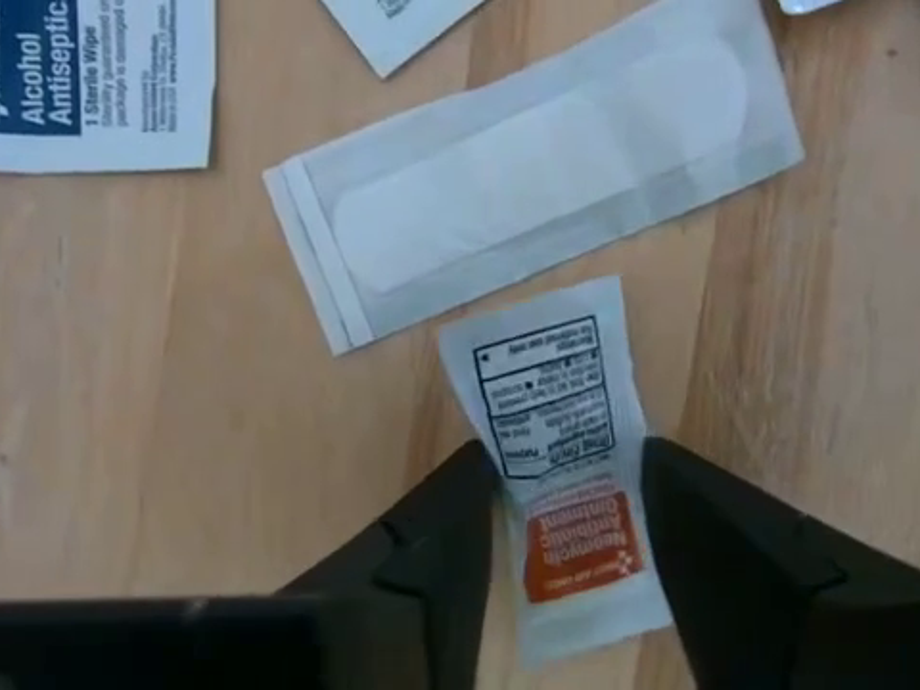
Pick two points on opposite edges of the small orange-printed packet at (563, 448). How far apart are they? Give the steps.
True span ~ 6.1 cm
Endpoints: (525, 301), (614, 643)
Span in pixels = sqrt((614 - 525)**2 + (643 - 301)**2) = 353 px
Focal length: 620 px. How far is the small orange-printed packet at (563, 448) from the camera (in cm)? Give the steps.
Depth = focal length * true span / span in pixels = 620 * 6.1 / 353 = 10.7 cm
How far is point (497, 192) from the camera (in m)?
0.104
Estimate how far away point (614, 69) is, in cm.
10.2
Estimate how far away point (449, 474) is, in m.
0.089
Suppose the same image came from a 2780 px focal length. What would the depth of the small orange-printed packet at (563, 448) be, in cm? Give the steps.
Depth = focal length * true span / span in pixels = 2780 * 6.1 / 353 = 48.0 cm
